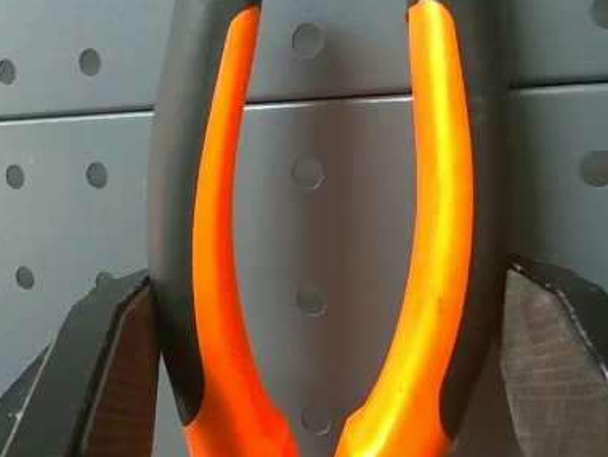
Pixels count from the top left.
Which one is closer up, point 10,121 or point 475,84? Point 475,84
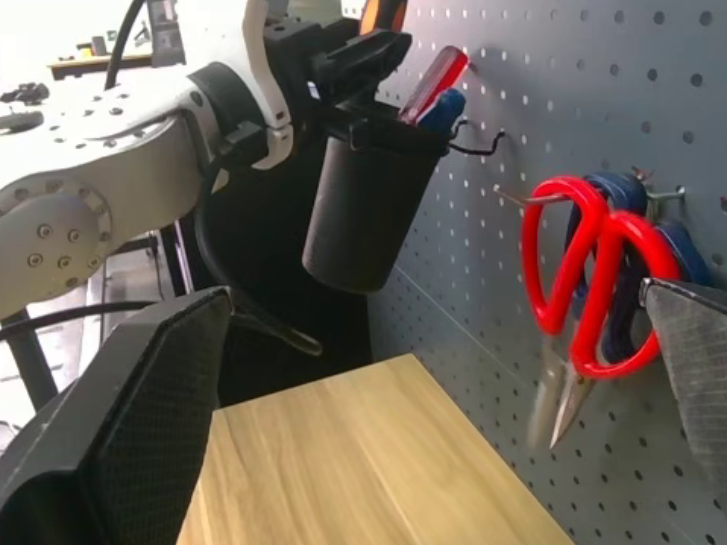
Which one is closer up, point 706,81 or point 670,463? Point 706,81
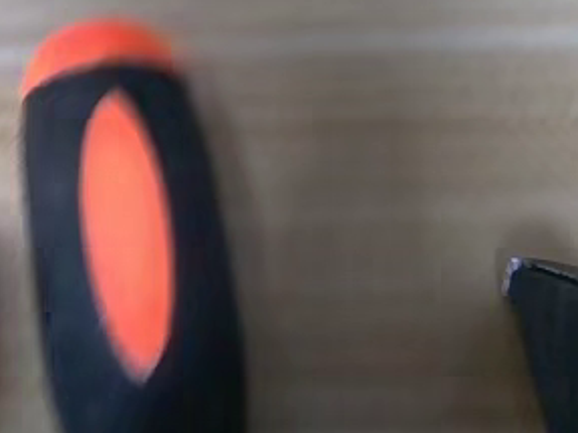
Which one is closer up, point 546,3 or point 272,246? Point 272,246
